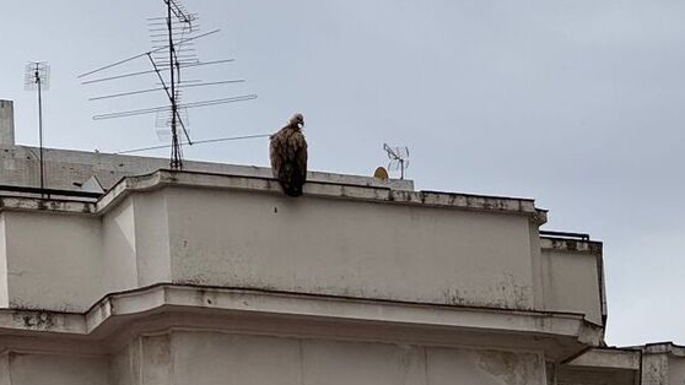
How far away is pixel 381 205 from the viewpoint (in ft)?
121

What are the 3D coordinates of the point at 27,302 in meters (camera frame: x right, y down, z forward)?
(-3.53, 1.23, 35.47)

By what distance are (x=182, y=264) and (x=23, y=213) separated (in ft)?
6.61

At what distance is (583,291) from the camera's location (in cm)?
3883

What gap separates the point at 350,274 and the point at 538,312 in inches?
88.0

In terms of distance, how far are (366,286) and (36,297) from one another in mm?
3772

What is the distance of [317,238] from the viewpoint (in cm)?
3615

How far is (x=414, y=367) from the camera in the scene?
36076 millimetres

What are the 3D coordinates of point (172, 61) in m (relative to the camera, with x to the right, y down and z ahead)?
(-2.20, -1.69, 40.90)

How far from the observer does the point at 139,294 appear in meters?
34.7

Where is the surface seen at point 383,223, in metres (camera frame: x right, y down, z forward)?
(0.48, 0.36, 36.65)

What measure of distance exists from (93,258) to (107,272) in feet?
0.87

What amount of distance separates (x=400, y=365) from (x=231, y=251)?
2.36 meters

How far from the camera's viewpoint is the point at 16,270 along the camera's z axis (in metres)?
35.6

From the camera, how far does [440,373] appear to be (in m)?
36.2

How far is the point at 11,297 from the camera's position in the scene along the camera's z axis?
35439 mm

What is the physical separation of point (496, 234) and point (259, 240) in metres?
3.09

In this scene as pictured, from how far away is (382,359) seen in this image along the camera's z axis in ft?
118
